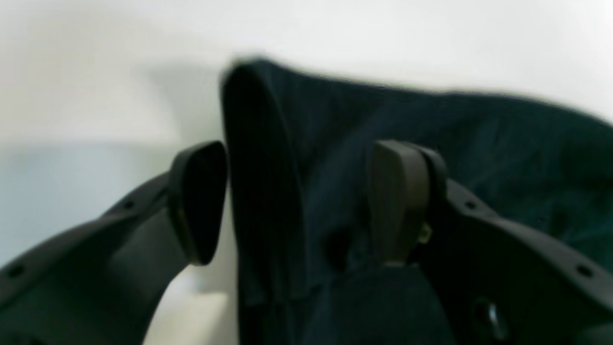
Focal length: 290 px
Distance from camera: which is greater, the spot at <521, 183> or the spot at <319, 305>? -> The spot at <521, 183>
Need the closer of the spot at <536, 58> and the spot at <157, 166> to the camera. -> The spot at <157, 166>
Is the spot at <7, 224> farther from the camera than the spot at <563, 217>? Reply YES or NO. -> NO
